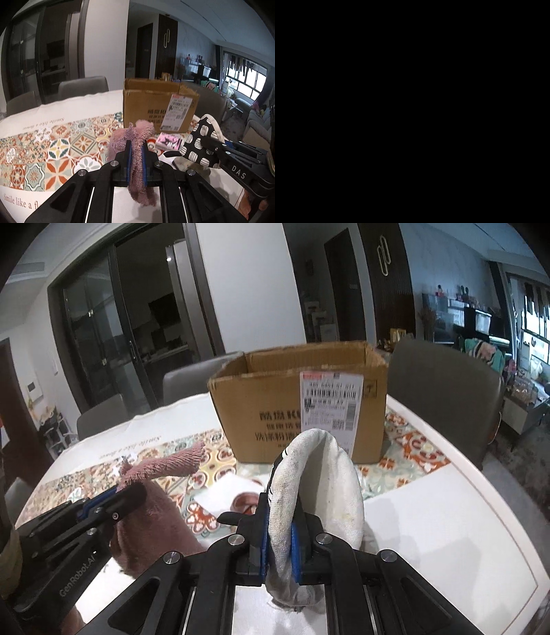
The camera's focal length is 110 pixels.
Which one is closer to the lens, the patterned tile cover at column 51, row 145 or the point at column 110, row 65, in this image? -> patterned tile cover at column 51, row 145
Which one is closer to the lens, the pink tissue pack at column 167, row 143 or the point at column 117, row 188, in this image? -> point at column 117, row 188
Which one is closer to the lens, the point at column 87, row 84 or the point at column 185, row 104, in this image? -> point at column 185, row 104
